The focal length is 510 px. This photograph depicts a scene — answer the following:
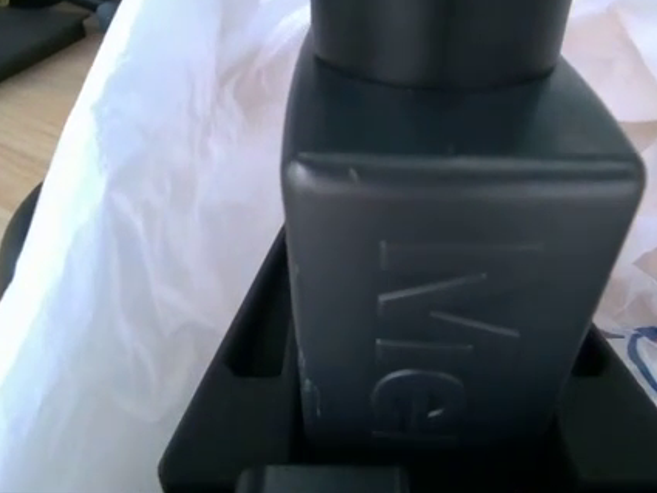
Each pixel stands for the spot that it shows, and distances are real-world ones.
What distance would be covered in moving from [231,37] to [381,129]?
0.295 feet

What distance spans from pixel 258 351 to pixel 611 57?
0.148 m

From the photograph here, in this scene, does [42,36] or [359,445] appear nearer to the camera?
[359,445]

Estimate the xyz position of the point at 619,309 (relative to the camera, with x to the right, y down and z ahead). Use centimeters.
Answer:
(9.8, 2.1, 16.6)

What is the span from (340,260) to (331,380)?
20mm

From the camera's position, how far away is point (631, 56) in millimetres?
155

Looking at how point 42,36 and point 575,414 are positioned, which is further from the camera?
point 42,36

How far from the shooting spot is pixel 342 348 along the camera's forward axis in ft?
0.200

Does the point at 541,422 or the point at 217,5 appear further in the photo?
the point at 217,5

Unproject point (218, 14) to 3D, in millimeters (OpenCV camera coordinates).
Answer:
(-26, -55, 124)

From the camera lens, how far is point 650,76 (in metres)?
0.156

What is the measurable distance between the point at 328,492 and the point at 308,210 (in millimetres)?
34

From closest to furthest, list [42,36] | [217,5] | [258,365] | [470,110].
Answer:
[470,110]
[258,365]
[217,5]
[42,36]

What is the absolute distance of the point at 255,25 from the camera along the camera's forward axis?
0.428 feet

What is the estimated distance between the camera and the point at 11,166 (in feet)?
0.863

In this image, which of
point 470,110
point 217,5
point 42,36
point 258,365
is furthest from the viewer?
point 42,36

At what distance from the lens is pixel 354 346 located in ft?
0.199

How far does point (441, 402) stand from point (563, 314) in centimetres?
2.0

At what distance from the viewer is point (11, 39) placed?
370 millimetres

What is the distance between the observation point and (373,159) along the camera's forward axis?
4.8cm

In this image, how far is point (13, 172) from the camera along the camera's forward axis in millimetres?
258

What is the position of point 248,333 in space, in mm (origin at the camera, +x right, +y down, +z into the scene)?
(-13, 15, 88)
